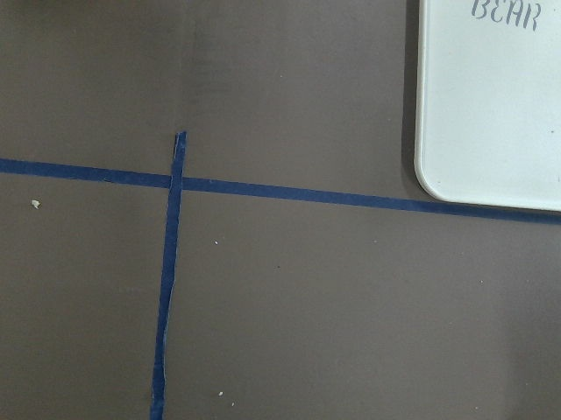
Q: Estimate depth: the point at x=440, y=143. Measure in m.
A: 0.370 meters.
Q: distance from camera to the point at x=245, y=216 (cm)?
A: 32.3 centimeters.
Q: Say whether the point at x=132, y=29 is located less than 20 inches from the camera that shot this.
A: Yes.
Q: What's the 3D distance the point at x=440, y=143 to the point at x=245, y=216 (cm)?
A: 19.1 centimeters.
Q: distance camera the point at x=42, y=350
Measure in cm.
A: 28.1 centimeters.
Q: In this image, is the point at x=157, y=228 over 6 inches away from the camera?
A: Yes.
